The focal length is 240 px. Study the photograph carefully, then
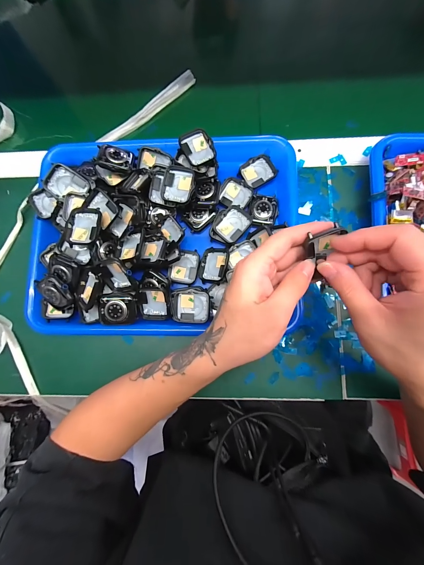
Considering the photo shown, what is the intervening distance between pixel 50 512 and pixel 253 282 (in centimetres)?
26.1

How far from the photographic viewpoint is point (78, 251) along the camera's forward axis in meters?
0.282

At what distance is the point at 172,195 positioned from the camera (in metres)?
0.290

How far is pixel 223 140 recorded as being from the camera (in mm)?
294

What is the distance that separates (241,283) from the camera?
18.5 centimetres

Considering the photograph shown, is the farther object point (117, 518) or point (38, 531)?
point (117, 518)

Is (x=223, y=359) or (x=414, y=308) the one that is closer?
(x=414, y=308)

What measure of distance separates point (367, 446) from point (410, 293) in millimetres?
377

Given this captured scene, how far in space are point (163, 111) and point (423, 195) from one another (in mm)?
358

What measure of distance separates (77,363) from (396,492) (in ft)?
1.411

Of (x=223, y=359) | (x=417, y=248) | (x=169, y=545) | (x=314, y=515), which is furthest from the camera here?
(x=314, y=515)

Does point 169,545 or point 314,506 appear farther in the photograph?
point 314,506

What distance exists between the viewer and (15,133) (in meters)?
0.363

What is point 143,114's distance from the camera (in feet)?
1.145

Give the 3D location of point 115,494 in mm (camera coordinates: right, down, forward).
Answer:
(-107, 234, 261)

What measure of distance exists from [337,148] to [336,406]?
15.41 inches

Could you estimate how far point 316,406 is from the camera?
0.374 m

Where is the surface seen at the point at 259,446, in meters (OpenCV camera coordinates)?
(0.062, 0.214, 0.308)

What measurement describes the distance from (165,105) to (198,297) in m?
0.297

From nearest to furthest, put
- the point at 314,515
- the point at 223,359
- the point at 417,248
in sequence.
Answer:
1. the point at 417,248
2. the point at 223,359
3. the point at 314,515

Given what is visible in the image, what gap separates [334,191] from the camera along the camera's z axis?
0.316 metres

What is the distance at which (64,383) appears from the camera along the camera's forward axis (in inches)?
13.19

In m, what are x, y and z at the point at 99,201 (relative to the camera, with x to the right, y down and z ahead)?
(-0.132, -0.095, 0.277)
